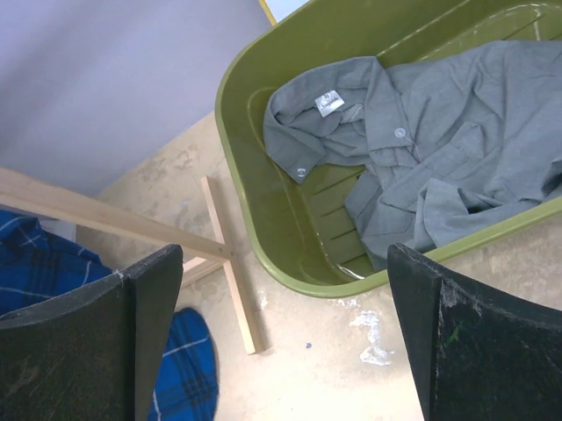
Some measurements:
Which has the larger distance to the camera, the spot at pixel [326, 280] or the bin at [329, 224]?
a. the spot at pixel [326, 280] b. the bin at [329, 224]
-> b.
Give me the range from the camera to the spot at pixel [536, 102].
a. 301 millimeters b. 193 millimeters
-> a.
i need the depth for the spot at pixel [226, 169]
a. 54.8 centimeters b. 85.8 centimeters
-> a.
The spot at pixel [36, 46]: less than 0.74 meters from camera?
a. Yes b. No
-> a.
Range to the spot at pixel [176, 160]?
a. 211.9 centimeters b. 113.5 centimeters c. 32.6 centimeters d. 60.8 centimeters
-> d.
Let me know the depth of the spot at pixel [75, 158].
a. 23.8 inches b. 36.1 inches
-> a.
